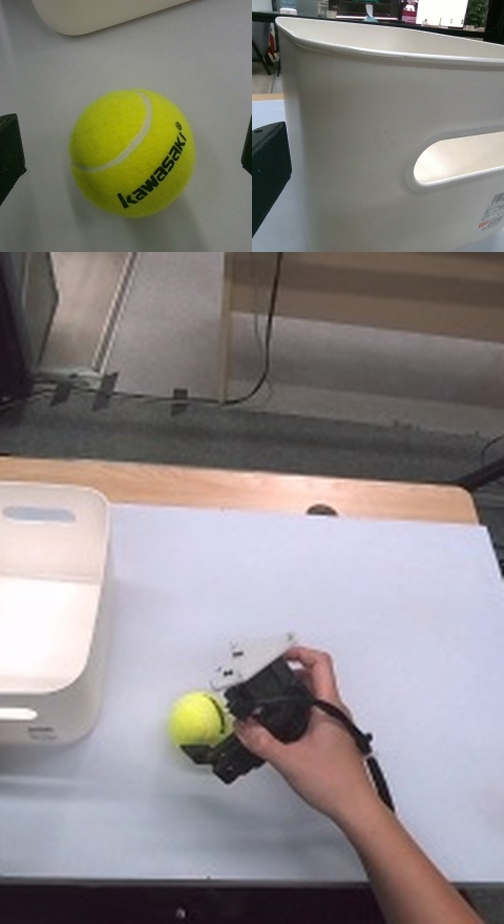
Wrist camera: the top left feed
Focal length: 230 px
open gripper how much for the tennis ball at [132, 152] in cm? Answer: 6.0 cm.
